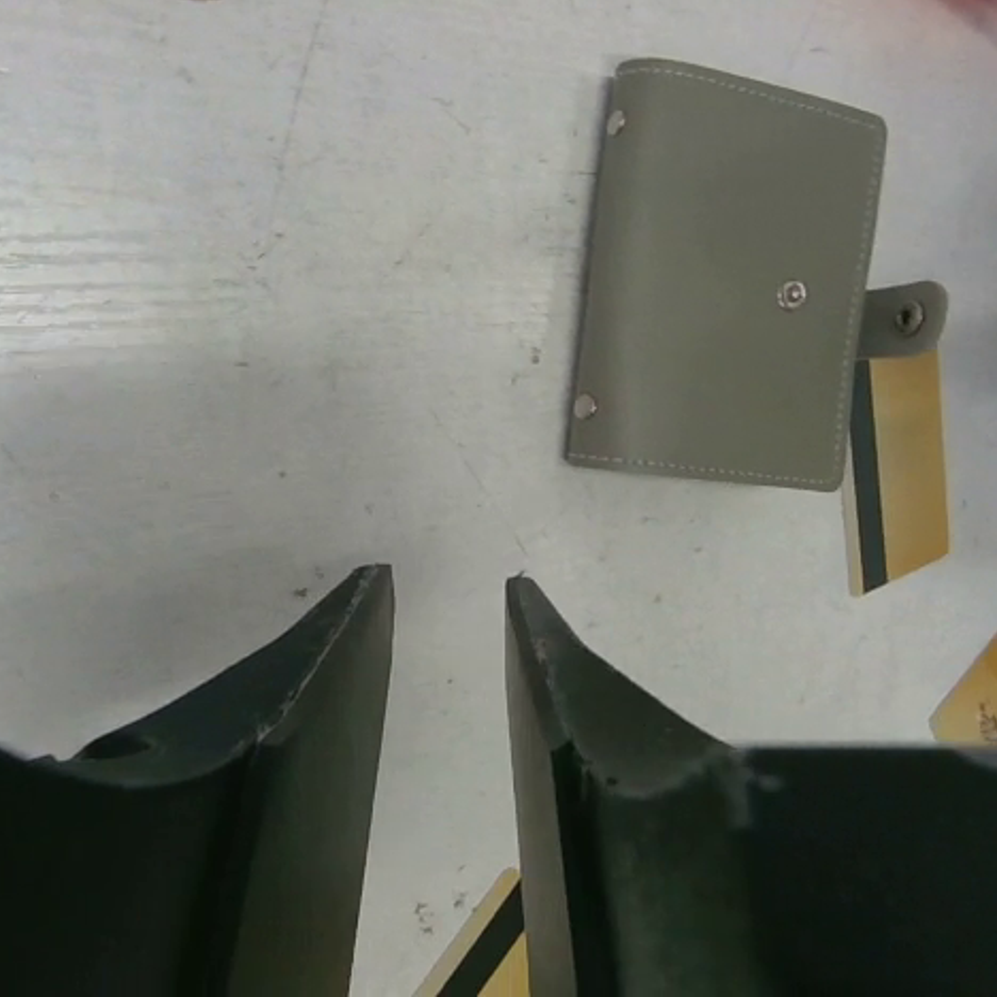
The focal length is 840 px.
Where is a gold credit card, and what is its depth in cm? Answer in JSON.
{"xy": [991, 708], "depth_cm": 33.8}
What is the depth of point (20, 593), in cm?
17.2
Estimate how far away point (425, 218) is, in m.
0.202
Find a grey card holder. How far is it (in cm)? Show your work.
Pixel: (729, 316)
Opposite edges: (743, 480), (790, 93)
Size in pixels = √((790 − 743)² + (480 − 93)²) = 390 px
True size ≈ 10.3 cm
Depth = focal length × true size / size in pixels = 840 × 10.3 / 390 = 22.2 cm
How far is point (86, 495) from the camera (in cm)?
17.5
